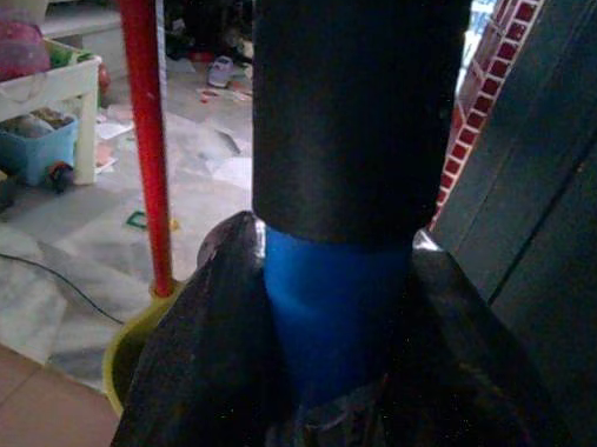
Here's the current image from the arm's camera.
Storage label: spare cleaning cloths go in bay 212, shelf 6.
What's the depth to point [584, 226], in inches? No need to be exact. Just the number.
Answer: 19
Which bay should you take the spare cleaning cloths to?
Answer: The spare cleaning cloths should go to bay 212.
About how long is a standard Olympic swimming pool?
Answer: A standard Olympic swimming pool is 50 metres long.
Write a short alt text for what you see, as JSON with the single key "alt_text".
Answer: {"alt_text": "A black and blue cylinder in front of a cluttered tiled floor, with a red pole to its left"}
If I drew a straight line from the point seen at [331, 295] to point [4, 360], how long would it be, in inches? No need to be exact. Just the number.
Answer: 40
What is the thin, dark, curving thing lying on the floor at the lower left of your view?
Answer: It is a black cable.
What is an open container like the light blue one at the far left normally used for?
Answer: It is normally used for storing or carrying things.
